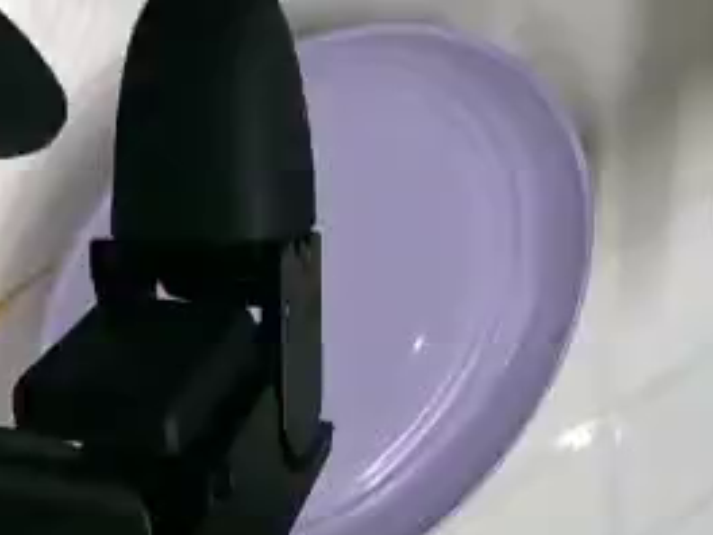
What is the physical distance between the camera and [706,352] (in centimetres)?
49.8

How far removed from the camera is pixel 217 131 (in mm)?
117

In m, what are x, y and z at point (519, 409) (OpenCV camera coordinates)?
(0.057, 0.052, 0.402)

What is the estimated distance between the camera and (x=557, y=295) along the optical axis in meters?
0.395

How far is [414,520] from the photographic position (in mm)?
397

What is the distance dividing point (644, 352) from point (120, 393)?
0.400 m

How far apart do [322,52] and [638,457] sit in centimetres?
28.1

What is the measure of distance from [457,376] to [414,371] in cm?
2.0

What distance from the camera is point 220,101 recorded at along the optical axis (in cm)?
11.7

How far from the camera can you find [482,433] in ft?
1.323

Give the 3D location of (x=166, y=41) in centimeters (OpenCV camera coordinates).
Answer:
(-2.2, -2.6, 12.0)

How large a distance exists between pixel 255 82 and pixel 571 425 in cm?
37.1

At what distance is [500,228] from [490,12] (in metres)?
0.077

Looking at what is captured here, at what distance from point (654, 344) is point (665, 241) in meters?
0.049

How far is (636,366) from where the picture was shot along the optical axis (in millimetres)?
473

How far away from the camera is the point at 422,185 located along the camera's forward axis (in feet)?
1.176

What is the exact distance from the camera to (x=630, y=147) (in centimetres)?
41.2

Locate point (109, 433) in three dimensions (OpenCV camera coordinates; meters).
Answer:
(-0.022, 0.015, 0.093)
